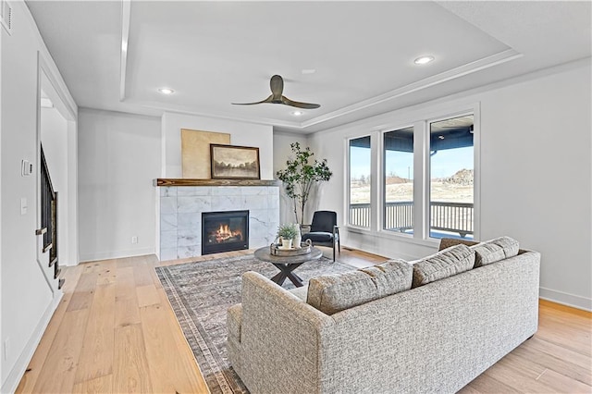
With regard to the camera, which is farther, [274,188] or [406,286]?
[274,188]

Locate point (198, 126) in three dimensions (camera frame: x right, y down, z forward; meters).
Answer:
(-1.73, -1.25, 5.34)

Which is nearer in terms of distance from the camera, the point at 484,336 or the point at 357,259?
the point at 484,336

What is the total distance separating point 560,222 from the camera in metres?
3.16

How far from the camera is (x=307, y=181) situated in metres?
6.73

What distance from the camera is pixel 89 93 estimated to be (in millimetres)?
4055

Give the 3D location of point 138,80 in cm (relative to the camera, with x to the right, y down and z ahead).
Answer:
(-198, -147, 378)

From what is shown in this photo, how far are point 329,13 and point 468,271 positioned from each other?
83.2 inches

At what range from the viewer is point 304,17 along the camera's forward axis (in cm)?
239

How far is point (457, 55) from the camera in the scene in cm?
309

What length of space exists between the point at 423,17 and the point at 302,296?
7.63 feet

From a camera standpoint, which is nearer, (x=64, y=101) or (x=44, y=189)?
(x=44, y=189)

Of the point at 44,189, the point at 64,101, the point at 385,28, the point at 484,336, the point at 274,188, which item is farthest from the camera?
the point at 274,188

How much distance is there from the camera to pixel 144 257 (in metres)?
5.14

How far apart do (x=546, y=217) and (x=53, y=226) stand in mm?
5452

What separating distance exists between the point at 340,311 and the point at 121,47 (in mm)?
2915

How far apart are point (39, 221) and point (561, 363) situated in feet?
13.7

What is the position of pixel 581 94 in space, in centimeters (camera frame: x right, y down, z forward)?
(285, -102, 300)

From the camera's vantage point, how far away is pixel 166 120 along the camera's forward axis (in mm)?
5078

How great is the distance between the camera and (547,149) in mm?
3240

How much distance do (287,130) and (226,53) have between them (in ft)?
12.0

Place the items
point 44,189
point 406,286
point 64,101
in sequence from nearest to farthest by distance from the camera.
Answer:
1. point 406,286
2. point 44,189
3. point 64,101

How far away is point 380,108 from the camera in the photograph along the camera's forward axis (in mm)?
4816
